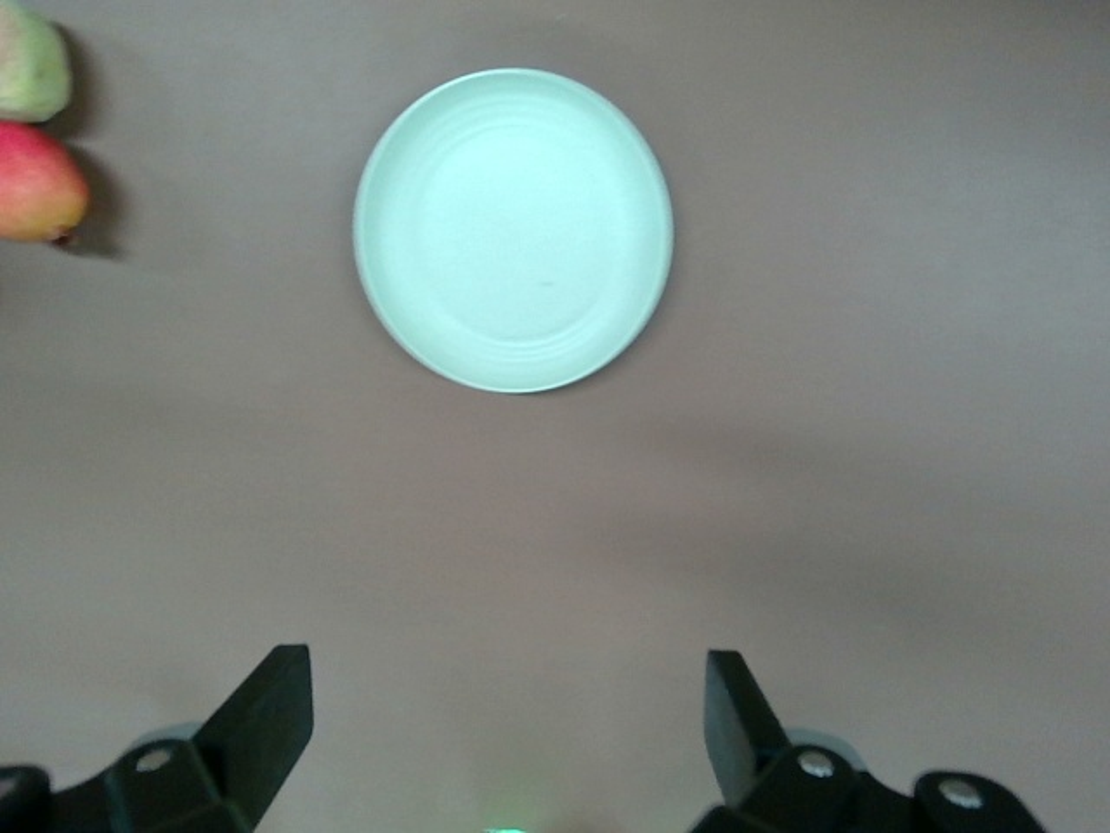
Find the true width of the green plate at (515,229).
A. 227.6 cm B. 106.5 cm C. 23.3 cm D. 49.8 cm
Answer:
C
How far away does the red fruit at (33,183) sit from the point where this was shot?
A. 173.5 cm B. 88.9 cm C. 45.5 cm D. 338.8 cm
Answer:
C
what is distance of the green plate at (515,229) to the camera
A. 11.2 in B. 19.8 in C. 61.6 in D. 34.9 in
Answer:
B
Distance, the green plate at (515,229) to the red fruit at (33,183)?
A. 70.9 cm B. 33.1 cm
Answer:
B
